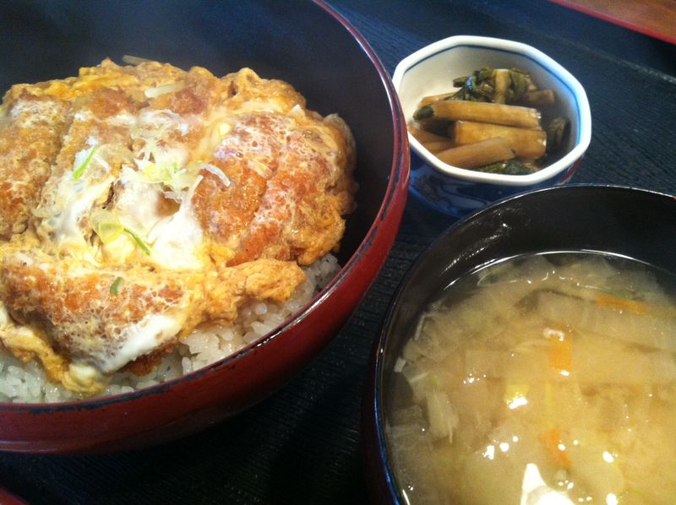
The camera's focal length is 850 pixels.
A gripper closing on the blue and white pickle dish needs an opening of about 8.7 cm.
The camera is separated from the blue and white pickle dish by 41.9 cm.
